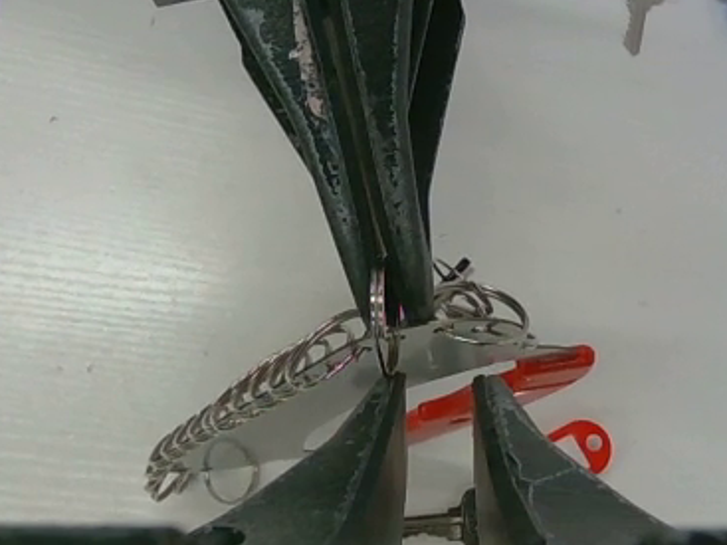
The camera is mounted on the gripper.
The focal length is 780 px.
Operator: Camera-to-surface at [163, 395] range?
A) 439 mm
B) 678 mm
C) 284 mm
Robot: C
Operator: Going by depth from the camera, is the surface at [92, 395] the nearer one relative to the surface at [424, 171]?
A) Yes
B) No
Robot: B
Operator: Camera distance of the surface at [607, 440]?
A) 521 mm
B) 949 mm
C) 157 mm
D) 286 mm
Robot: D
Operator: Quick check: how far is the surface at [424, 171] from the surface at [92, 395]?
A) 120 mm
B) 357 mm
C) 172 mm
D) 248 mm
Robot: C
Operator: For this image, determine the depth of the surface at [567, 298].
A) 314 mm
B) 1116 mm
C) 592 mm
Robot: A
